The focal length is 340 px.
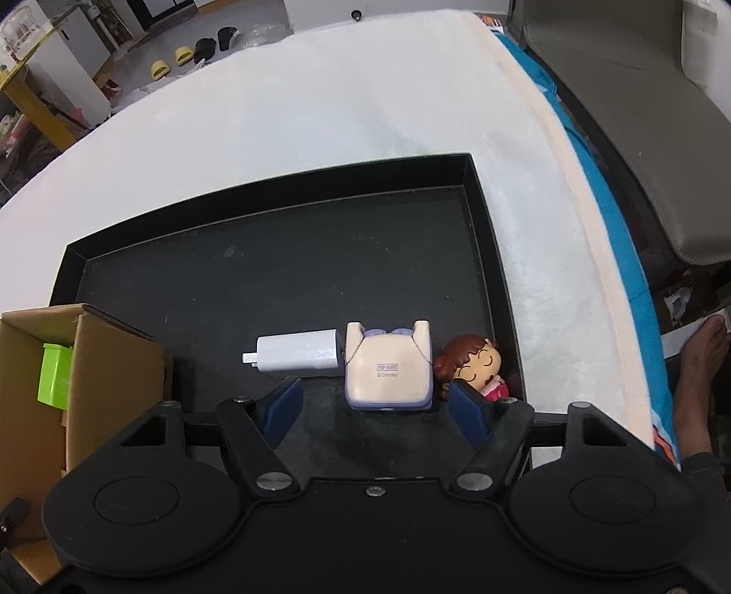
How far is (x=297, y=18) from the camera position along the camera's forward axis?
984 millimetres

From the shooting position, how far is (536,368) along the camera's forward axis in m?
0.189

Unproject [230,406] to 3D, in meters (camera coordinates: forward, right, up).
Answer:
(0.087, -0.041, -0.030)

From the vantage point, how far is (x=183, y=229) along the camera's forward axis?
26.6 centimetres

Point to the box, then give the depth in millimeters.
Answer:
[92, 366], 139 millimeters

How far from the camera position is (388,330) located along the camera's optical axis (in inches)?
8.40

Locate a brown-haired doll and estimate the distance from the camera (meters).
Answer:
[473, 366], 0.171 meters

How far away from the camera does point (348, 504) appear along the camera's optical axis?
52mm

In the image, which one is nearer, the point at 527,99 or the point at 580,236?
the point at 580,236

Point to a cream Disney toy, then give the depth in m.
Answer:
(389, 366), 0.165 m

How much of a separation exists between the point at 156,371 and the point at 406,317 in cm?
17.1

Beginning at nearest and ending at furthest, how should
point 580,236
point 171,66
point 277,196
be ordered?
point 580,236 < point 277,196 < point 171,66

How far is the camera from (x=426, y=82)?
0.287 metres

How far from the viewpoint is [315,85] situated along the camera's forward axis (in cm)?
31.3

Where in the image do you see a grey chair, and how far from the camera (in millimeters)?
(640, 114), 289 millimeters

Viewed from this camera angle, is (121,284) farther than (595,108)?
No

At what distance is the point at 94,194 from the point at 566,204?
0.532 m

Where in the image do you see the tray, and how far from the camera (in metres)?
(274,256), 0.243 metres

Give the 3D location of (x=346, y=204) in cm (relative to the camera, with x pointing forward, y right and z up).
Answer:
(25.0, -2.2, 7.3)

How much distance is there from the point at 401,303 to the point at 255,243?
123mm

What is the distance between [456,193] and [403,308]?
0.098 meters

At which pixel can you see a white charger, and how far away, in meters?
(297, 354), 0.179 meters

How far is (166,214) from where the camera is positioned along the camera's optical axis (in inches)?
9.75
